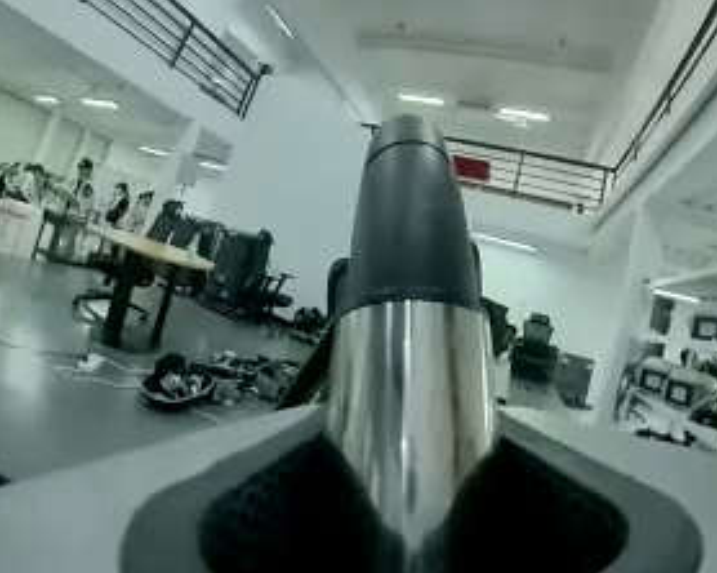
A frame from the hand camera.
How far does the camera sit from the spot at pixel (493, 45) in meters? approximately 5.81 m
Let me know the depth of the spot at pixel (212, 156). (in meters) approximately 6.23 m
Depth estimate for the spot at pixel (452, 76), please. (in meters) approximately 7.29 m
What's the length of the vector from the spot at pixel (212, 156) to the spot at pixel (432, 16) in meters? approximately 4.53 m
